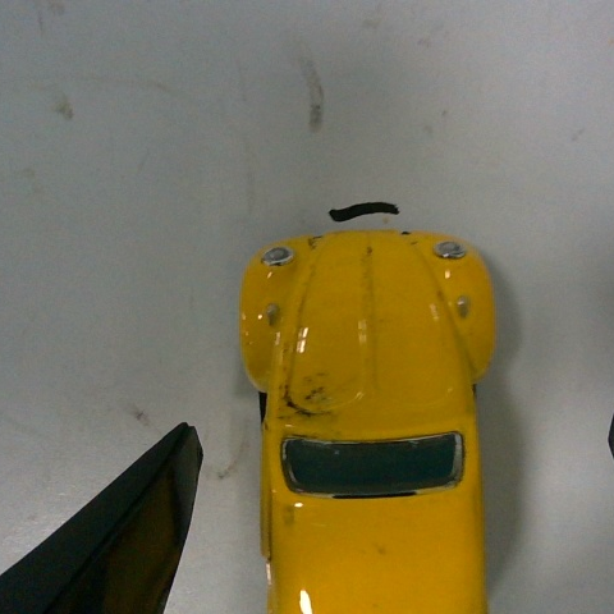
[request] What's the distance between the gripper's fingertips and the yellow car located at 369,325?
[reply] 2.6cm.
